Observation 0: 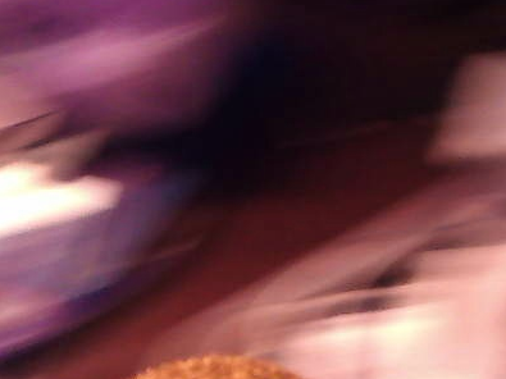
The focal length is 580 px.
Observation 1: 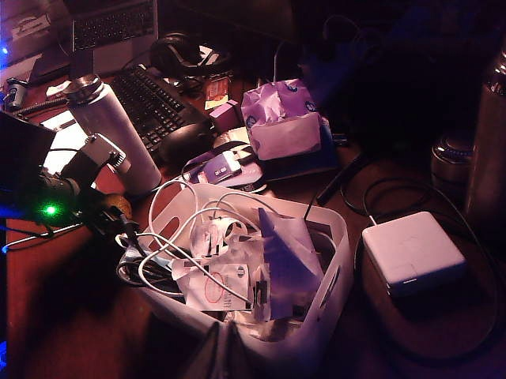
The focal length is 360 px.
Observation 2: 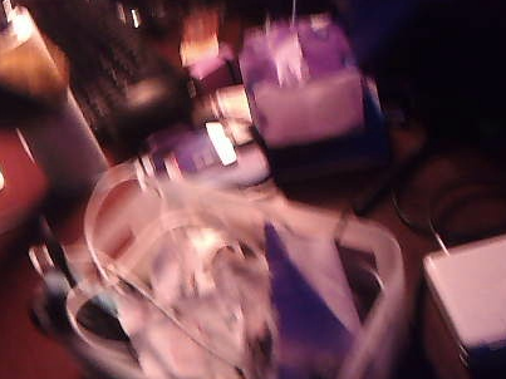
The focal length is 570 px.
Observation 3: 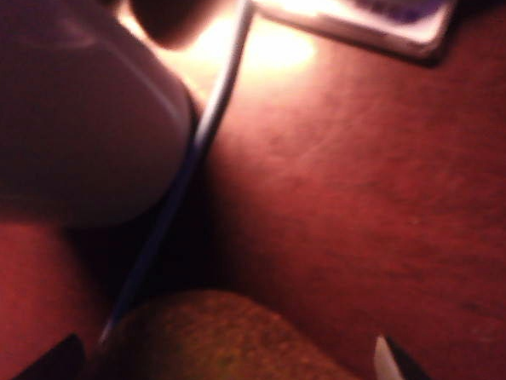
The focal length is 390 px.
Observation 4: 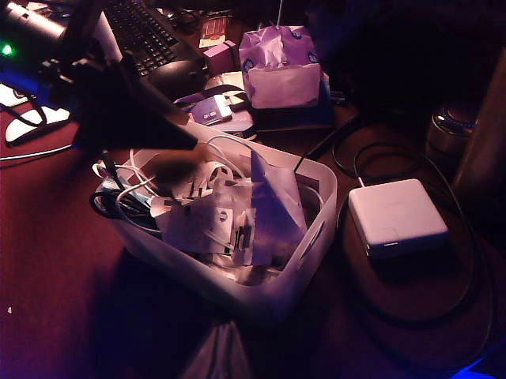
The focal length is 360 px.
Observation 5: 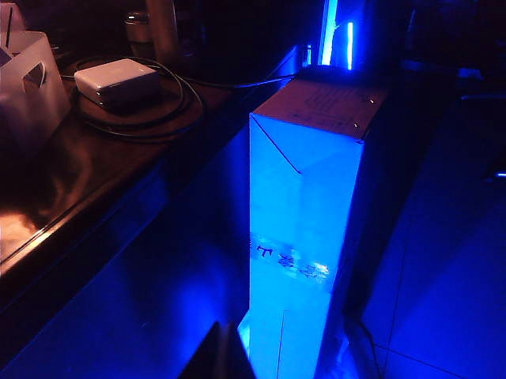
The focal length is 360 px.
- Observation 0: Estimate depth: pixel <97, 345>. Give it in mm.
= 289
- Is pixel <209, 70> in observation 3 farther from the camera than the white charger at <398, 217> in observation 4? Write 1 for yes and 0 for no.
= 0
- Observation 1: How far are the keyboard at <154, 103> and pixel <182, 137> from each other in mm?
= 213
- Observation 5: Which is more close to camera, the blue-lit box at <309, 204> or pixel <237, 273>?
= blue-lit box at <309, 204>
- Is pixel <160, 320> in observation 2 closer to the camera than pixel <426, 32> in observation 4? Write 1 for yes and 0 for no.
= 1
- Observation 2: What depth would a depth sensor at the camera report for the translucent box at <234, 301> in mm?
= 363
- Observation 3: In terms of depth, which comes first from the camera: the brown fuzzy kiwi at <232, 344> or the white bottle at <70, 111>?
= white bottle
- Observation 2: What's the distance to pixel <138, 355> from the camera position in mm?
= 358
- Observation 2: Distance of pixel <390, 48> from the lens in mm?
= 661
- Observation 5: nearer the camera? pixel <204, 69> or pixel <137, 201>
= pixel <137, 201>
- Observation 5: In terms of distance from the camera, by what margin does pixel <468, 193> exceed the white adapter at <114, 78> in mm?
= 1126
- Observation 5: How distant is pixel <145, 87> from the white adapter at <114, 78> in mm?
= 35
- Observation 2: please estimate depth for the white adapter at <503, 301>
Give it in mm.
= 370
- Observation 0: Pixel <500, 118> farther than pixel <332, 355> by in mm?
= 99
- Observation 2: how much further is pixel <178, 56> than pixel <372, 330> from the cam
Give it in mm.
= 444
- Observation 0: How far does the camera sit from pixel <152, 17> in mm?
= 266
